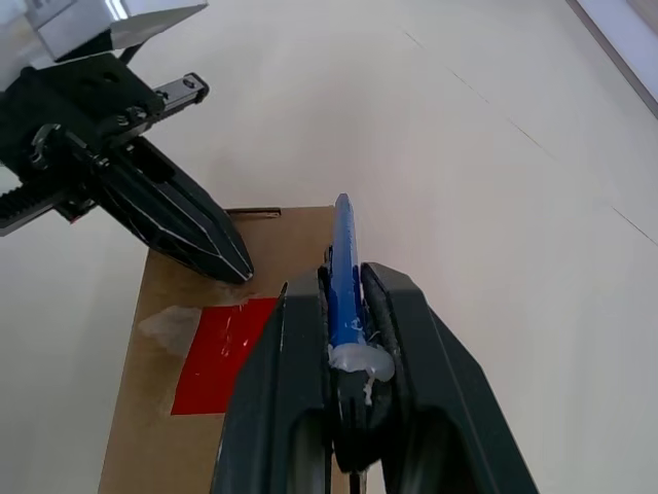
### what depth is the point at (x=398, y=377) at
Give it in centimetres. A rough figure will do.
6 cm.

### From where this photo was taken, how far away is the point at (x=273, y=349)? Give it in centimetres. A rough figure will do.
7 cm.

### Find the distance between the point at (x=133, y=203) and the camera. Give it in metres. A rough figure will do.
0.14 m.

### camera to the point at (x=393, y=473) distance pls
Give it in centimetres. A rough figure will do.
6 cm.

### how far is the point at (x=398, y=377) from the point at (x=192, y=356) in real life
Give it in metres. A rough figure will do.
0.11 m.

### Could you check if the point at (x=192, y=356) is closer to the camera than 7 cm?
No.

